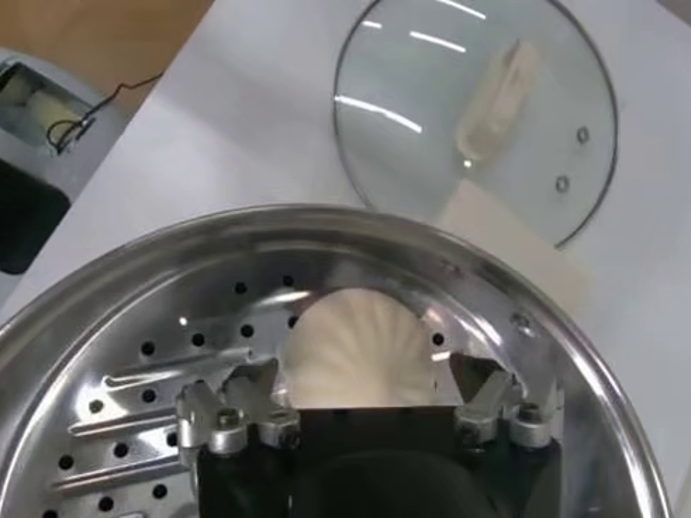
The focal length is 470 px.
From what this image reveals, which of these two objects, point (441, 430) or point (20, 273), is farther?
point (20, 273)

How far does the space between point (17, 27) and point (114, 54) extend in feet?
0.713

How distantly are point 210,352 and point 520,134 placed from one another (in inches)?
13.98

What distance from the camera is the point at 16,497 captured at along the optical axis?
210 millimetres

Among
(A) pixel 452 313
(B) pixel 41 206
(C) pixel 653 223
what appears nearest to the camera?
(A) pixel 452 313

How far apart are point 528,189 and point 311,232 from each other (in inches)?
11.12

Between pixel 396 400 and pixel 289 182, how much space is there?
0.240 metres

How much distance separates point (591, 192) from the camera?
0.451m

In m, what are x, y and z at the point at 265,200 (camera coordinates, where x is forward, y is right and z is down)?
(0.399, -0.068, -0.050)

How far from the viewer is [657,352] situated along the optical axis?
17.31 inches

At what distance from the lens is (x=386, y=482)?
0.124 m

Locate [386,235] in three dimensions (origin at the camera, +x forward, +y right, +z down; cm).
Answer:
(24.4, 2.2, -1.2)

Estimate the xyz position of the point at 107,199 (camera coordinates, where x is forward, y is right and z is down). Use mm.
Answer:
(379, -193, -48)

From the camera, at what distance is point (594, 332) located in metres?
0.432

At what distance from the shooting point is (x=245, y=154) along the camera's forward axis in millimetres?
401

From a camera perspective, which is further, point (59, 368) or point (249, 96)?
point (249, 96)

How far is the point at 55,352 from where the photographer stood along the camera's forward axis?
0.684ft

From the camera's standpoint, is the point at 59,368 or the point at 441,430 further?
the point at 59,368

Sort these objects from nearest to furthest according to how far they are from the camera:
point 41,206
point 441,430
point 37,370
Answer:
point 441,430
point 37,370
point 41,206

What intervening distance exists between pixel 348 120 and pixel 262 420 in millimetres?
325

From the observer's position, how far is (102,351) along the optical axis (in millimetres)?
223

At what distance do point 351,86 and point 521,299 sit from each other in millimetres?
273

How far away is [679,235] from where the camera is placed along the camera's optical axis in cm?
46.0
